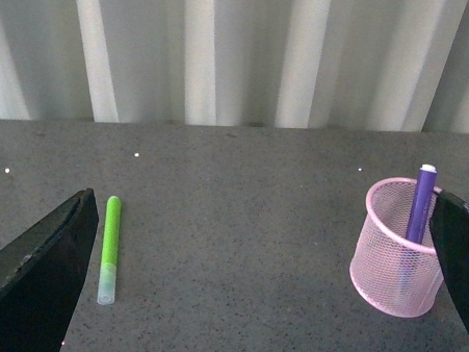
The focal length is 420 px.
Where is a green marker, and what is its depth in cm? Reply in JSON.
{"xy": [109, 248], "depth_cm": 42.6}
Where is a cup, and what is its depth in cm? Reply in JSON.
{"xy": [397, 265], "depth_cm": 35.2}
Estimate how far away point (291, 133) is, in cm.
64.9
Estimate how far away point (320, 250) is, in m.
0.45
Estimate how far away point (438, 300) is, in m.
0.40
